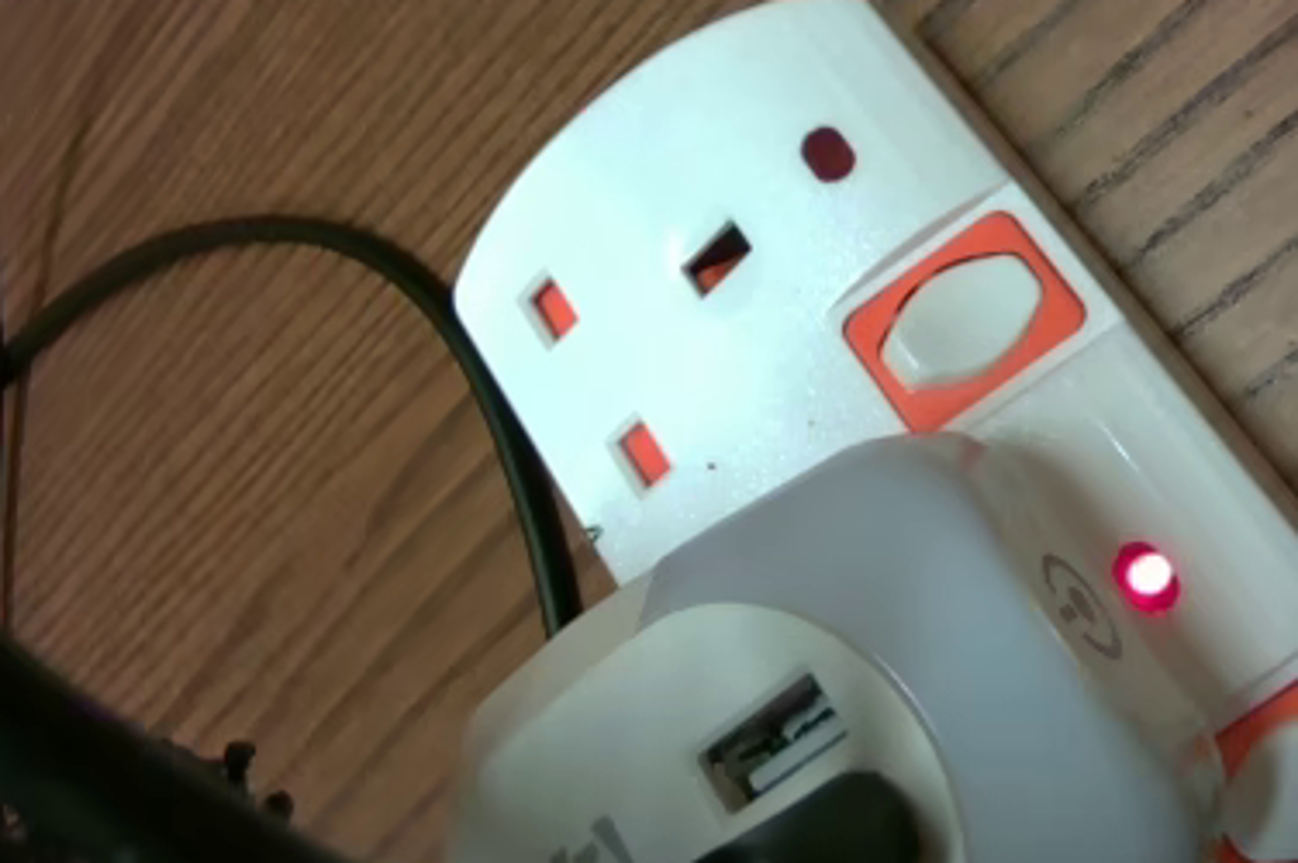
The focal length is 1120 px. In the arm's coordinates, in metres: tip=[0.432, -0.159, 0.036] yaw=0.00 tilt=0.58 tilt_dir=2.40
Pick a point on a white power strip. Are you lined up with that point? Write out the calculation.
White power strip: at (781, 281)
Spot straight below the gripper: (795, 809)
Error right in the image ≈ -0.016 m
Error up in the image ≈ 0.047 m
Image right, in the arm's axes = (cos(yaw), sin(yaw)) = (cos(0.00), sin(0.00)) = (1.000, 0.000)
Image up, in the arm's axes = (-sin(yaw), cos(yaw)) = (0.000, 1.000)
Move = error right * image right + error up * image up = -0.016 * (1.000, 0.000) + 0.047 * (0.000, 1.000) = (-0.016, 0.047) m
Target = tip + move = (0.432, -0.159) + (-0.016, 0.047) = (0.416, -0.112) m
Length of the move = sqrt((-0.016)^2 + 0.047^2) = 0.050 m
Lined up (within 0.02 m)? 0.050 >= 0.02, so no
